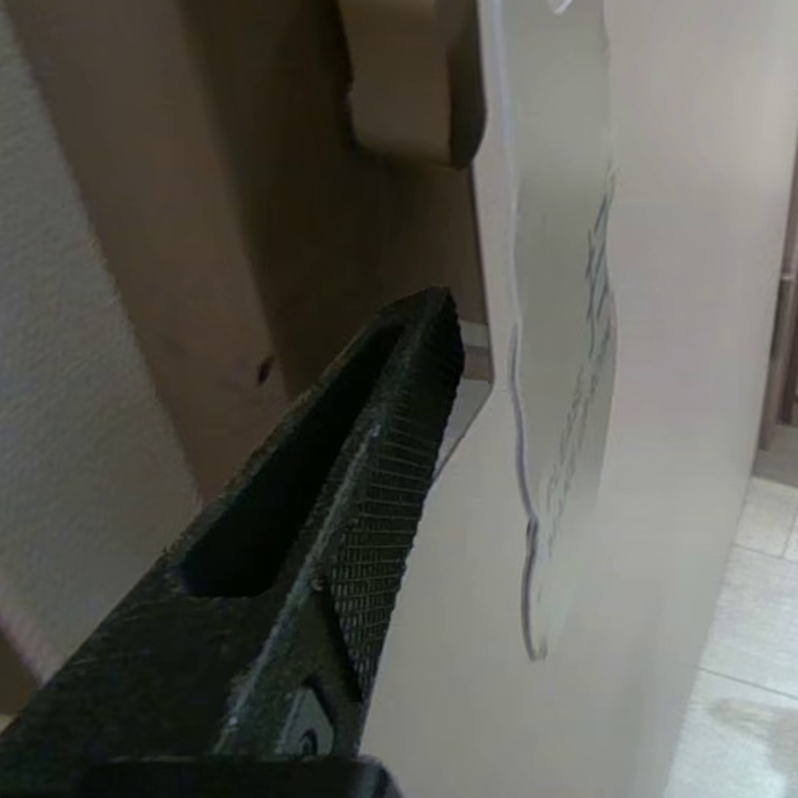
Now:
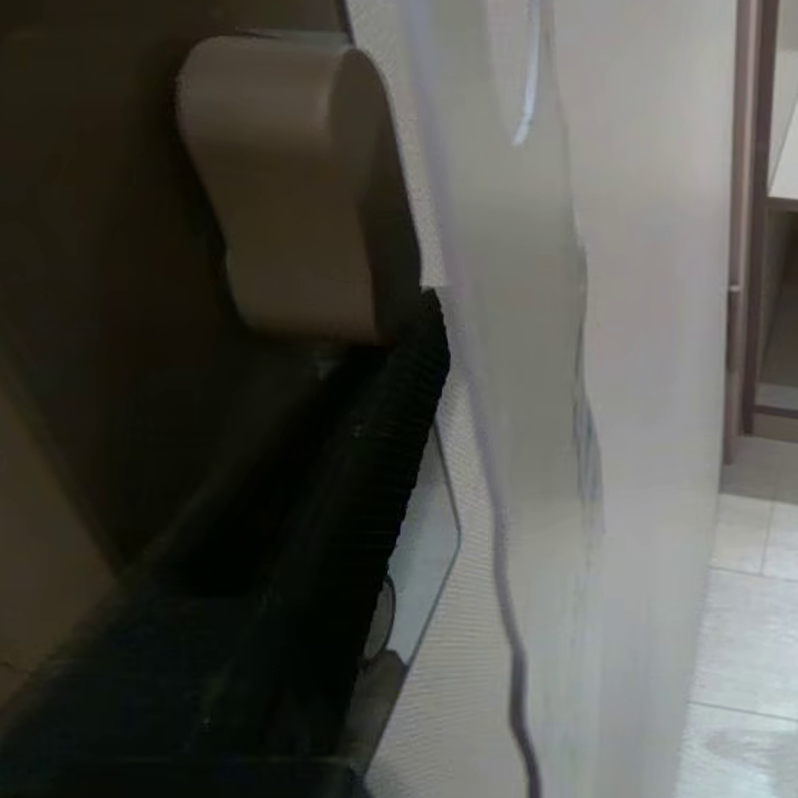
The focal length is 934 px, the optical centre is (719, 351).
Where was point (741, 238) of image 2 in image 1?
[797, 229]
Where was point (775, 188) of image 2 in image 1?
out of view
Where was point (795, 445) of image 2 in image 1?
out of view
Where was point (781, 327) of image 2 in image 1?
out of view
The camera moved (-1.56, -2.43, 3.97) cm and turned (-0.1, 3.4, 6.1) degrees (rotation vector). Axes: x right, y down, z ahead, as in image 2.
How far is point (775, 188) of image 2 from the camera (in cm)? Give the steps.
In image 1: out of view, so can't triangulate
Depth ≈ 122.4 cm
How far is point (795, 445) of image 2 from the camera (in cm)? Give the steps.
In image 1: out of view, so can't triangulate
Depth ≈ 142.3 cm
